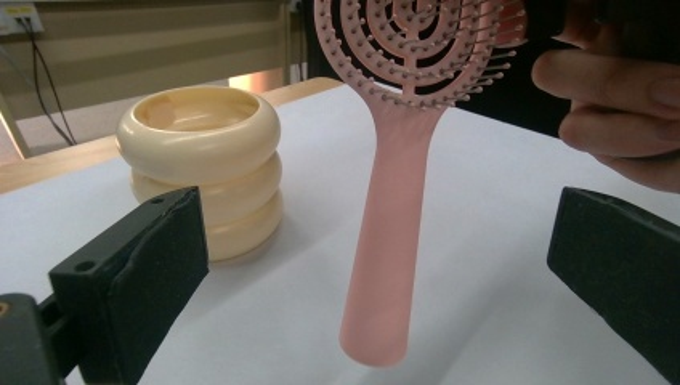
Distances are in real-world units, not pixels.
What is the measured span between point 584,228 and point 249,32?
1.797 meters

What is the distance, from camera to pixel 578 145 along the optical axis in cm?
15.3

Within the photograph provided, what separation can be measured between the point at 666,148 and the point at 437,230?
17.5 centimetres

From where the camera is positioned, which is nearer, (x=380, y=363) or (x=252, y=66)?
(x=380, y=363)

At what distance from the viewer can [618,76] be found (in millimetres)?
133

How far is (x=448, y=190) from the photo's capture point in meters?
0.346

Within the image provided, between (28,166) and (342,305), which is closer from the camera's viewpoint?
(342,305)

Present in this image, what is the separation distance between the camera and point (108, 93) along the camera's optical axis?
1323 millimetres

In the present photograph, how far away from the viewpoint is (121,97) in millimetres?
1359

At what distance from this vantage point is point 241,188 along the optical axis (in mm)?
225

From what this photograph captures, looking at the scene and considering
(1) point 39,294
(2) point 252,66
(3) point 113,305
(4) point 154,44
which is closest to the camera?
(3) point 113,305

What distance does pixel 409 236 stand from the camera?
0.145 meters

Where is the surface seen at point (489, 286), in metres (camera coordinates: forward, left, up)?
(0.249, -0.107, -0.067)

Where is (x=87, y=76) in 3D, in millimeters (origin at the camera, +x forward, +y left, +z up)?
(1253, 918, 424)

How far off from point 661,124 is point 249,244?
22.9cm

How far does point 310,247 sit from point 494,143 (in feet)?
0.952

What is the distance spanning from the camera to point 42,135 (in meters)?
1.254

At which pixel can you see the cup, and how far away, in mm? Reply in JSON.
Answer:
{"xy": [199, 161], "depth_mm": 200}
